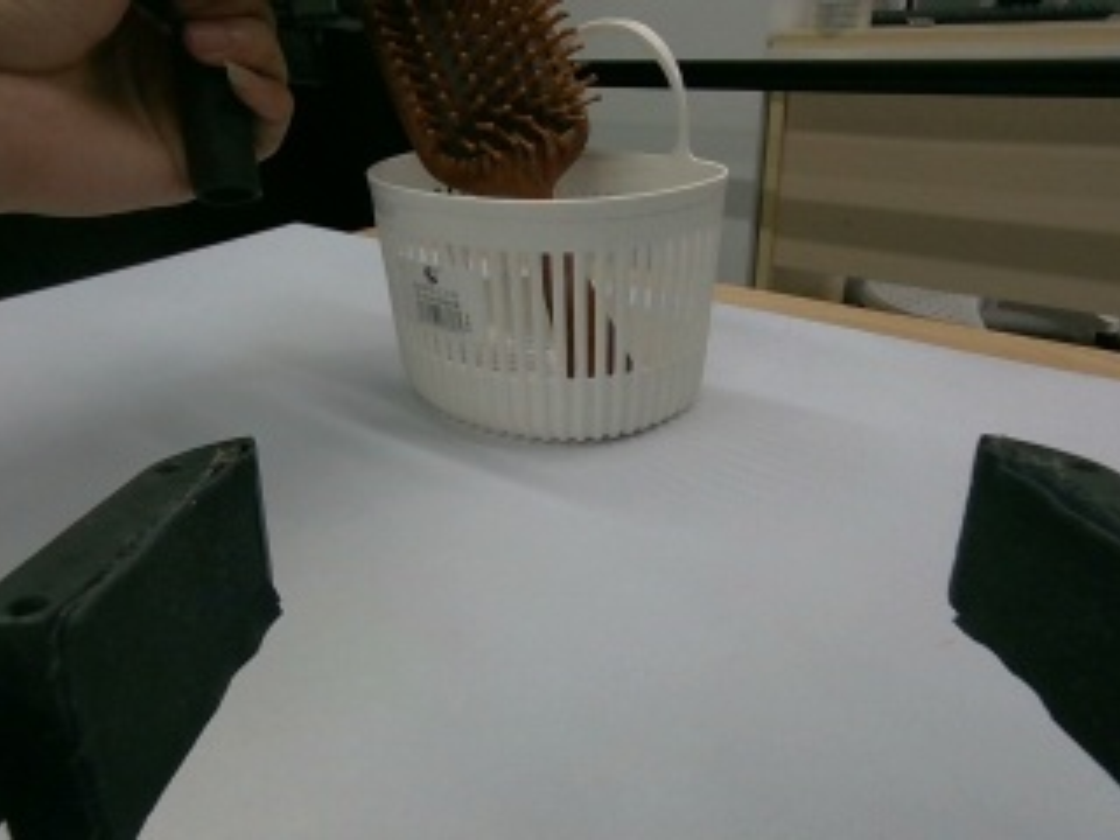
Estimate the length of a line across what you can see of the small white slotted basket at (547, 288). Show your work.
Physical size: about 14.0 cm
Edge pixels: (385, 270), (722, 207)
Size in pixels = sqrt((722 - 385)^2 + (270 - 207)^2) = 343 px
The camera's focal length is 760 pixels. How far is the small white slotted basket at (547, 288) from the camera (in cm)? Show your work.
Depth = focal length * physical size / size in pixels = 760 * 14.0 / 343 = 31.0 cm
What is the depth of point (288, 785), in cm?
17.7
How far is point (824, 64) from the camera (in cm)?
103.4
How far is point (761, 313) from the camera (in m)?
0.450
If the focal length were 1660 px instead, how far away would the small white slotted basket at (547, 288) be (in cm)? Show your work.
Depth = focal length * physical size / size in pixels = 1660 * 14.0 / 343 = 67.8 cm
